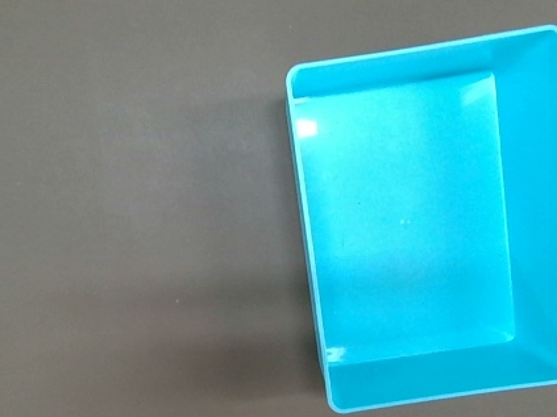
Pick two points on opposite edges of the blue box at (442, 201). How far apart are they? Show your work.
Physical span ≈ 32.3 cm
Opposite edges: (423, 47), (467, 394)
Apparent span = √((467 - 423)² + (394 - 47)²) = 350 px
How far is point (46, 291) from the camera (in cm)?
57.4
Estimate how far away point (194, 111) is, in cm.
54.7
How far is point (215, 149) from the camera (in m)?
0.551
